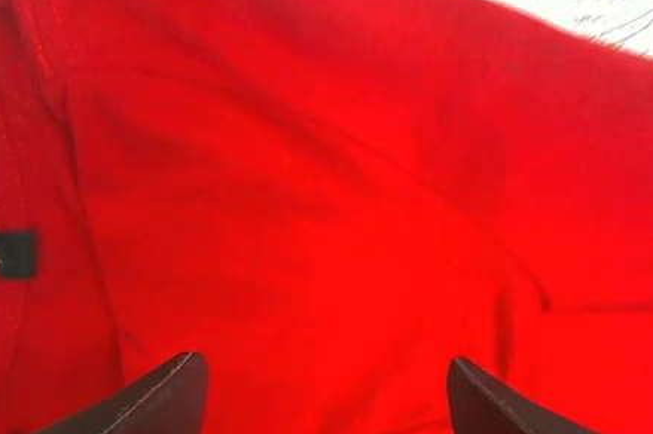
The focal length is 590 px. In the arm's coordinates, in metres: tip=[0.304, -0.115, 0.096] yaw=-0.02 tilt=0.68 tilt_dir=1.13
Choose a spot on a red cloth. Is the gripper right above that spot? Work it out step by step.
Red cloth: at (301, 162)
Going straight down, the gripper lands at: (258, 293)
Gap right in the image ≈ 0.017 m
Gap up in the image ≈ 0.048 m
Image right, in the arm's axes = (cos(yaw), sin(yaw)) = (cos(-0.02), sin(-0.02)) = (1.000, -0.020)
Image up, in the arm's axes = (-sin(yaw), cos(yaw)) = (0.020, 1.000)
Move = gap right * image right + gap up * image up = 0.017 * (1.000, -0.020) + 0.048 * (0.020, 1.000) = (0.018, 0.048) m
New position = tip + move = (0.304, -0.115) + (0.018, 0.048) = (0.322, -0.067) m
Length of the move = sqrt(0.018^2 + 0.048^2) = 0.051 m
Lined up (within 0.02 m)? 0.051 >= 0.02, so no
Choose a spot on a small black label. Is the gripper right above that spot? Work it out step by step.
Small black label: at (9, 248)
Going straight down, the gripper lands at: (258, 293)
Gap right in the image ≈ -0.083 m
Gap up in the image ≈ 0.021 m
Image right, in the arm's axes = (cos(yaw), sin(yaw)) = (cos(-0.02), sin(-0.02)) = (1.000, -0.020)
Image up, in the arm's axes = (-sin(yaw), cos(yaw)) = (0.020, 1.000)
Move = gap right * image right + gap up * image up = -0.083 * (1.000, -0.020) + 0.021 * (0.020, 1.000) = (-0.083, 0.023) m
New position = tip + move = (0.304, -0.115) + (-0.083, 0.023) = (0.221, -0.092) m
Length of the move = sqrt((-0.083)^2 + 0.023^2) = 0.086 m
Lined up (within 0.02 m)? 0.086 >= 0.02, so no
